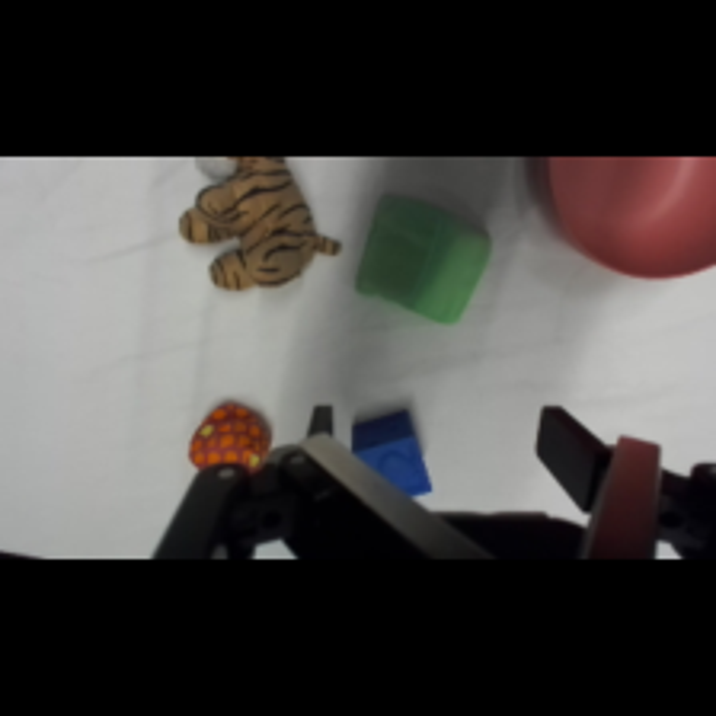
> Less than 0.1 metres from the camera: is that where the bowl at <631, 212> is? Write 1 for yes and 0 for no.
0
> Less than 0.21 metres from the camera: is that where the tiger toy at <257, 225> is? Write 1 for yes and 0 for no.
0
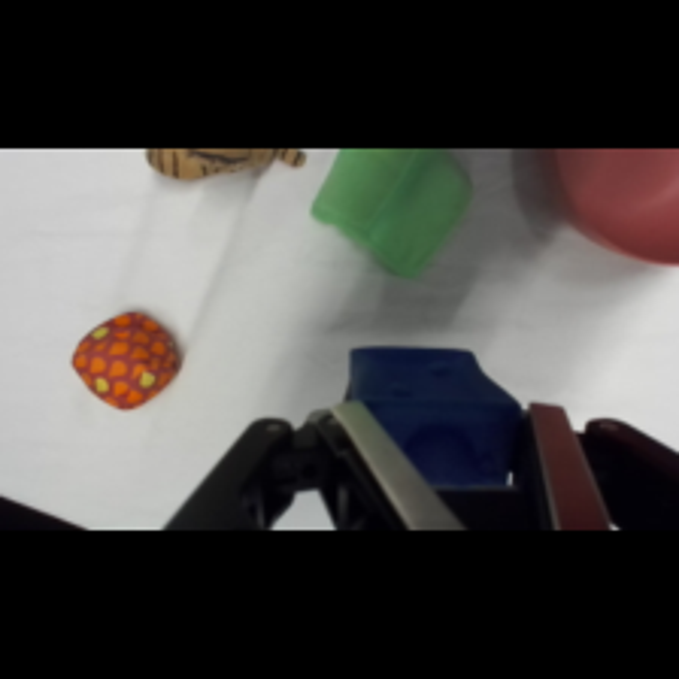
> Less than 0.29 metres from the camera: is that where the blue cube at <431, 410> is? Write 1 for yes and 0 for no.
1
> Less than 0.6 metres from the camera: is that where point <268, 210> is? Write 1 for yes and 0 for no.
1
